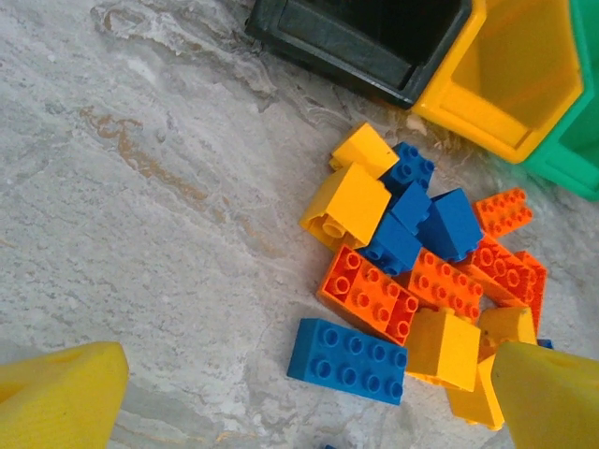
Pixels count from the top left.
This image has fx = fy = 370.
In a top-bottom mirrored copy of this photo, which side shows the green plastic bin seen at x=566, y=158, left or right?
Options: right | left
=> right
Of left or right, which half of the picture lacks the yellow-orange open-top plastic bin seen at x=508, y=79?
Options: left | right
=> left
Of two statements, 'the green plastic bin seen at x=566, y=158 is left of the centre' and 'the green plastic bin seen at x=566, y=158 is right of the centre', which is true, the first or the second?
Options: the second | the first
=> the second
